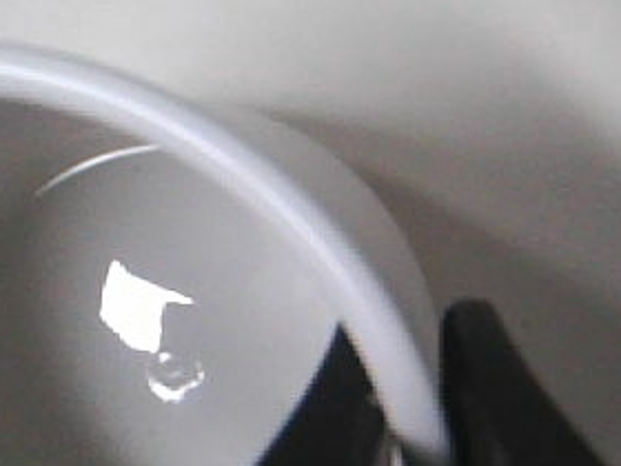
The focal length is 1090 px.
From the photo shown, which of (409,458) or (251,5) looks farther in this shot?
(251,5)

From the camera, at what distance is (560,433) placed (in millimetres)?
88

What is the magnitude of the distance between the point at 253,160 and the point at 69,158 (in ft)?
0.274

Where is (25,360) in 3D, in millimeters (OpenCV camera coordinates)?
(-44, 19, 181)

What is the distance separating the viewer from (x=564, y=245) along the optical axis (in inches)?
6.98

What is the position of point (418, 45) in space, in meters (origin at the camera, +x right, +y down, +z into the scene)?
(0.018, -0.032, 0.183)

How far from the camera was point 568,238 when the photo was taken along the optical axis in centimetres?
17.7

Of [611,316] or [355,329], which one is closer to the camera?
[355,329]

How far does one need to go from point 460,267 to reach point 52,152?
2.65 inches

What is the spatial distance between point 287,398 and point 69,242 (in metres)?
0.042

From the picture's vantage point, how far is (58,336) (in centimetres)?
18.2

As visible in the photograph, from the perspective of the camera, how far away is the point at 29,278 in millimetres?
181

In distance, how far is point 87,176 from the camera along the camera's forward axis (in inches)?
7.00

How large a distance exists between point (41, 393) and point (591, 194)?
0.093 m

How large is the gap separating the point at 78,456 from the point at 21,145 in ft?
0.177

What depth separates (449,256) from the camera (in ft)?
0.598

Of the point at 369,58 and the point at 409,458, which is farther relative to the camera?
the point at 369,58

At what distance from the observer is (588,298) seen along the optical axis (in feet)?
0.579

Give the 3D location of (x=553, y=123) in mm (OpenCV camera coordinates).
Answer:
(40, -18, 177)

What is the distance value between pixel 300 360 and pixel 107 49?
0.217 feet

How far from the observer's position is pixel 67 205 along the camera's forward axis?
0.179 metres
